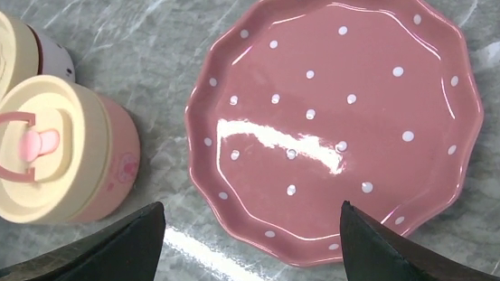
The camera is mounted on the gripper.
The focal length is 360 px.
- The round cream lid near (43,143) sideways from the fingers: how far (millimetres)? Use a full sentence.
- Laterally, the round cream lid near (43,143) lies away from the gripper tips by 158 mm left.
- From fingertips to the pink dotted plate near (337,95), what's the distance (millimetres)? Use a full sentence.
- Measured at the fingertips, my distance to the pink dotted plate near (337,95) is 130 mm.
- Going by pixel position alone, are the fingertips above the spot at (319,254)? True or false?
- True.
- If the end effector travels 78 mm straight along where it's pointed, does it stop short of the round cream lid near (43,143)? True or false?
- True.
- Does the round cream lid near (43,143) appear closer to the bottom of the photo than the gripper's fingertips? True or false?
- False.
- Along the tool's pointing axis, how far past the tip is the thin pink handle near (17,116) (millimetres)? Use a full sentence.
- Only counting the approach direction, the thin pink handle near (17,116) is forward of the fingertip plane by 123 mm.
